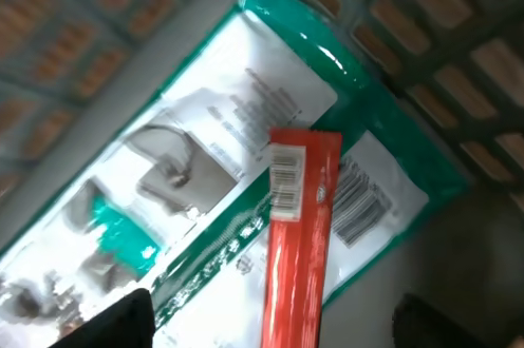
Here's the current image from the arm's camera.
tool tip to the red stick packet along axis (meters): 0.059
